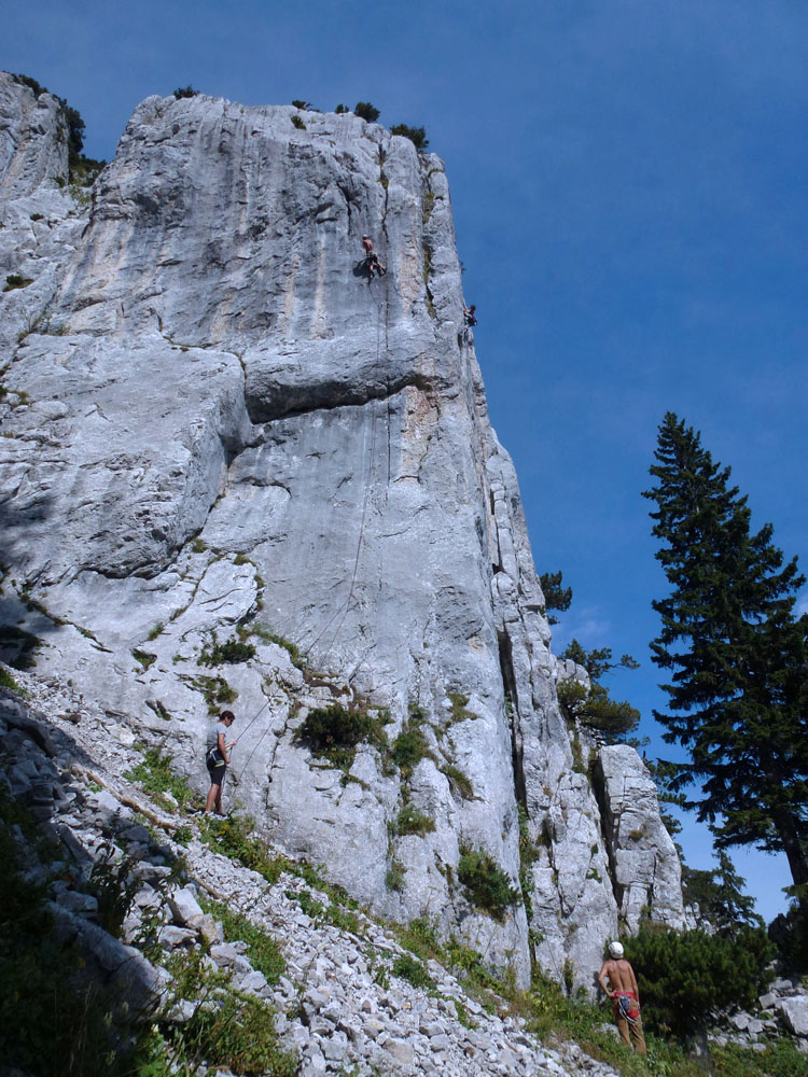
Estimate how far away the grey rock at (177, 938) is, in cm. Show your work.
Edges: (156, 934), (195, 942)
Physical size ≈ 35.9 cm
Size in the image = sqrt((195 - 156)^2 + (942 - 934)^2) = 40 px
Focal length ≈ 650 px
Distance = focal length * physical size / size in the image = 650 * 35.9 / 40 = 583.4 cm
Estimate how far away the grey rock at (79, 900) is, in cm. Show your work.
Edges: (56, 896), (98, 908)
Physical size ≈ 36.4 cm
Size in the image = sqrt((98 - 56)^2 + (908 - 896)^2) = 44 px
Distance = focal length * physical size / size in the image = 650 * 36.4 / 44 = 537.7 cm
